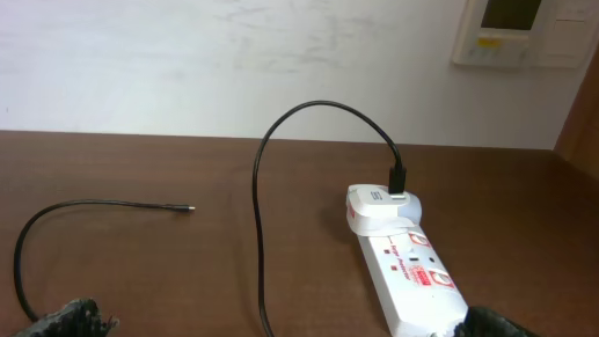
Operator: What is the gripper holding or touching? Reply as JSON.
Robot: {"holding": null, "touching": null}
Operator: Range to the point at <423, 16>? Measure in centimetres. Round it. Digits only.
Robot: 57
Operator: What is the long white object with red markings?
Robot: A power strip
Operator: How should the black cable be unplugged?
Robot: Grip the connector, don't pull the cord
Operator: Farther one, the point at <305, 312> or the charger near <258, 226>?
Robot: charger near <258, 226>
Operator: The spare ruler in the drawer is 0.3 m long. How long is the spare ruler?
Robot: The spare ruler is 0.3 m long.
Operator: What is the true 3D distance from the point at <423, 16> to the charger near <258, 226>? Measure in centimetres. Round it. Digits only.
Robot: 41
